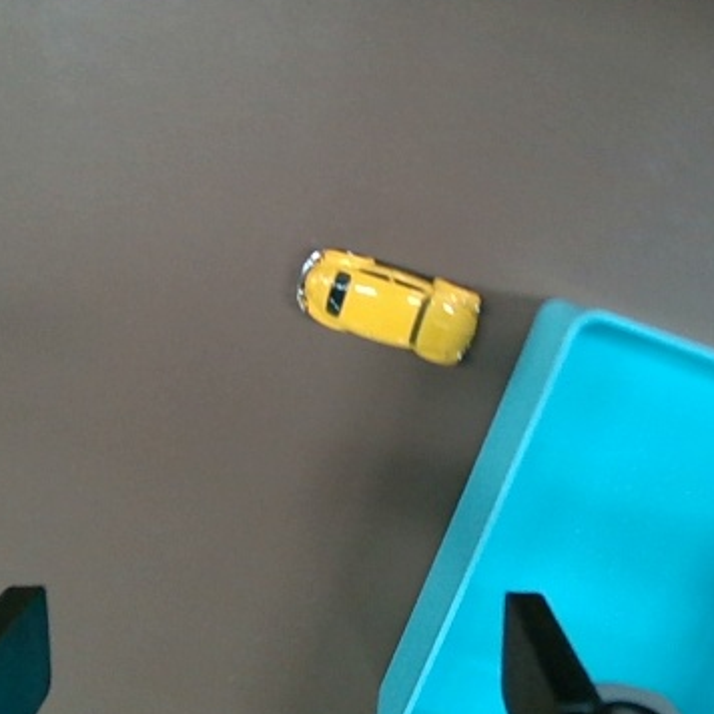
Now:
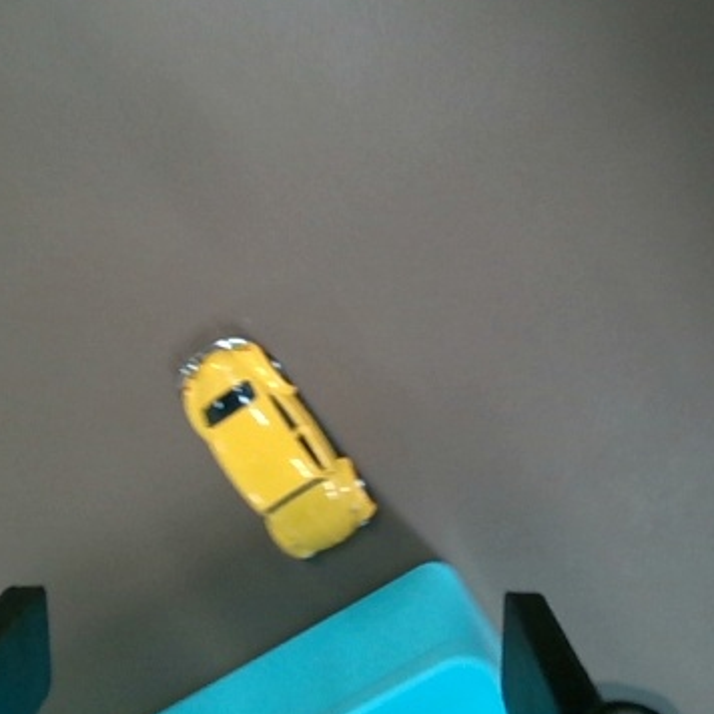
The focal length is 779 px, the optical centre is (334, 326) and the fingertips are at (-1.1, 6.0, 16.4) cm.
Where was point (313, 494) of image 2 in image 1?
[432, 312]
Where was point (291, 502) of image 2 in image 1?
[421, 327]
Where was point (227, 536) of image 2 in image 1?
[404, 375]
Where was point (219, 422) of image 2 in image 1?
[340, 310]
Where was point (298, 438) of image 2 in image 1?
[397, 282]
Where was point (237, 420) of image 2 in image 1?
[350, 301]
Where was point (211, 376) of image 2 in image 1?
[315, 289]
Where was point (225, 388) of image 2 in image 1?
[328, 289]
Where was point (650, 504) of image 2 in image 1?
[661, 163]
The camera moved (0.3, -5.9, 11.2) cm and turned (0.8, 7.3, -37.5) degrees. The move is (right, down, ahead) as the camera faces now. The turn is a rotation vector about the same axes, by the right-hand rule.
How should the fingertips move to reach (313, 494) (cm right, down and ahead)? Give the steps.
Same point in image 1: (432, 312)
Lens distortion: small
With the camera's turn undone = (432, 312) rotated by (-0.8, -7.3, 37.5) degrees = (324, 353)
Disparity in y = 353 - 494 = -141 px
Pixels from centre = 353 - 326 = 27 px
Depth = (focal length × move down - pixels from centre × move ahead) / disparity = (779 × (-5.9) - 27 × 11.2) / (-141) = (-4596.1 - 302.4) / (-141) = -4898.5 / (-141) = 34.7 cm
Right of the camera = (x - centre x) × depth / focal length = (313 - 334) × 34.7 / 779 = -0.9 cm
Down from the camera = (y - centre y) × depth / focal length = (494 - 326) × 34.7 / 779 = 7.5 cm
From the fingertips = (right, down, depth) - fingertips = (-0.9, 7.5, 34.7) - (-1.1, 6.0, 16.4) = (0.2, 1.5, 18.3) cm
Between the fingers? no
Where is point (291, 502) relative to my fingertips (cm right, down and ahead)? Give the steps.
Same point in image 1: (421, 327)
Lens distortion: small
With the camera's turn undone = (421, 327) rotated by (-0.8, -7.3, 37.5) degrees = (306, 358)
Disparity in y = 358 - 502 = -144 px
Pixels from centre = 358 - 326 = 32 px
Depth = (focal length × move down - pixels from centre × move ahead) / disparity = (779 × (-5.9) - 32 × 11.2) / (-144) = (-4596.1 - 358.4) / (-144) = -4954.5 / (-144) = 34.4 cm
Right of the camera = (x - centre x) × depth / focal length = (291 - 334) × 34.4 / 779 = -1.9 cm
Down from the camera = (y - centre y) × depth / focal length = (502 - 326) × 34.4 / 779 = 7.8 cm
From the fingertips = (right, down, depth) - fingertips = (-1.9, 7.8, 34.4) - (-1.1, 6.0, 16.4) = (-0.8, 1.8, 18.0) cm
Between the fingers? no
